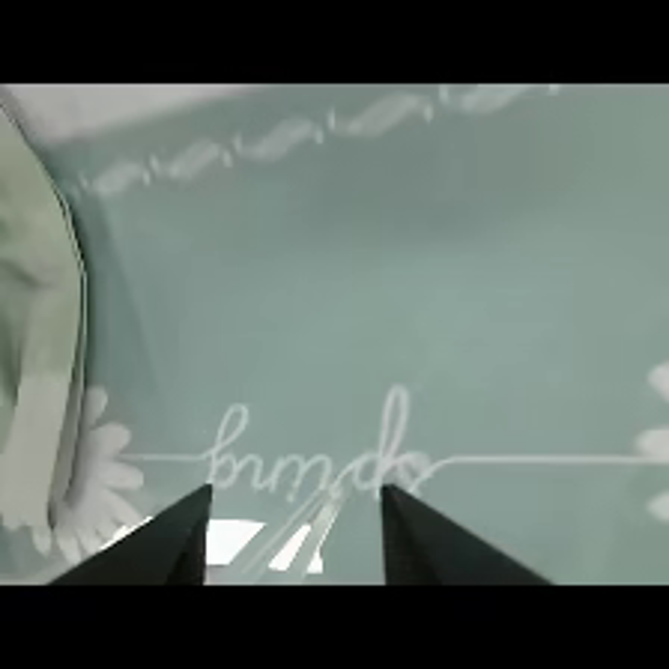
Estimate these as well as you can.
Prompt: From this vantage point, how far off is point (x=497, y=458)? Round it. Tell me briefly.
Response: 22 centimeters from the camera.

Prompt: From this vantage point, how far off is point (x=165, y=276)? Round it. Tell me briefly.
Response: 26 centimeters from the camera.

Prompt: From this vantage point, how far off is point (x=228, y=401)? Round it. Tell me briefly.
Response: 26 centimeters from the camera.

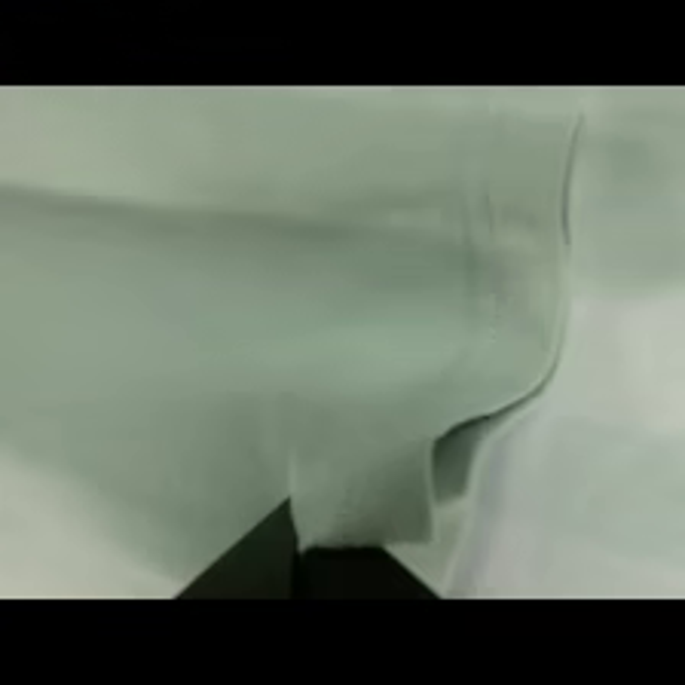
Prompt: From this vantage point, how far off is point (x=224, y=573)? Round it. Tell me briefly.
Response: 14 centimeters from the camera.

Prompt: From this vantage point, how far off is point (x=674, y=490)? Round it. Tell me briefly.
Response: 19 centimeters from the camera.

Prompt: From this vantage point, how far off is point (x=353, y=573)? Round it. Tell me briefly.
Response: 14 centimeters from the camera.

